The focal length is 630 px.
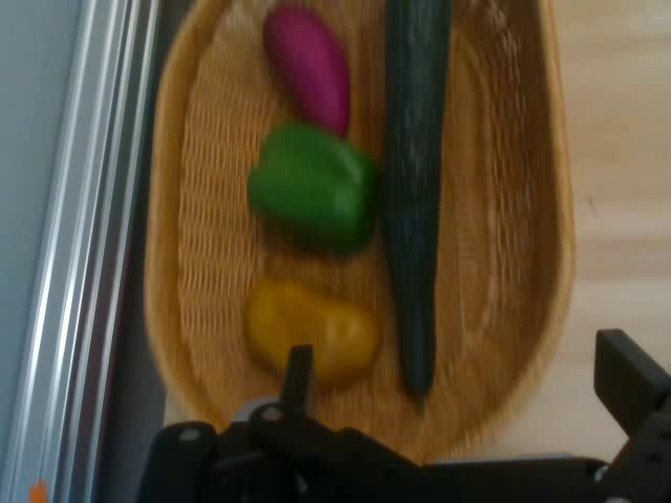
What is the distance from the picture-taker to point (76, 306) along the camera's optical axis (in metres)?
0.52

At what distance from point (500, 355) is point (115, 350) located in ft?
1.09

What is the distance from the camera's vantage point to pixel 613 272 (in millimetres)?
372

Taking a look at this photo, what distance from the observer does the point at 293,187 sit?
38.5 cm

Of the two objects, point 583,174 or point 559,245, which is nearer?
point 559,245

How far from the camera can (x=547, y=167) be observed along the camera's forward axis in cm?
34.8

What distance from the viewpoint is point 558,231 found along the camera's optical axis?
1.077 feet

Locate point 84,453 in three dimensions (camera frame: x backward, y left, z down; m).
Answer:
(-0.500, 0.197, 0.159)

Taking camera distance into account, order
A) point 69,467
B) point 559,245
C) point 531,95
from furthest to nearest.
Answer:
point 69,467
point 531,95
point 559,245

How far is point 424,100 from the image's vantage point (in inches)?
14.06

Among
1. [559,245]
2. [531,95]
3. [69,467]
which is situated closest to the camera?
[559,245]

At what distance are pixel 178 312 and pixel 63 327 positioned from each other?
151mm

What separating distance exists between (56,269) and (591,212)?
409 mm

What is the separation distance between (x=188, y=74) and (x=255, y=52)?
56mm

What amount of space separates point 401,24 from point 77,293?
0.34 m

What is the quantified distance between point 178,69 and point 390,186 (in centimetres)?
17.4

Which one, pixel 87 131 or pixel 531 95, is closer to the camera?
pixel 531 95

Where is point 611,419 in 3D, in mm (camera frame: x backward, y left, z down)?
(-356, -153, 94)

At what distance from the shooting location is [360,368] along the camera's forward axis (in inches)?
14.76

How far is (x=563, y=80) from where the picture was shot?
40.5cm

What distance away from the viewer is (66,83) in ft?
1.87

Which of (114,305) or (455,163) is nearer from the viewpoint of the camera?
(455,163)

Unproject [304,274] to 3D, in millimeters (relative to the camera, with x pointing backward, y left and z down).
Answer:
(-427, 21, 16)
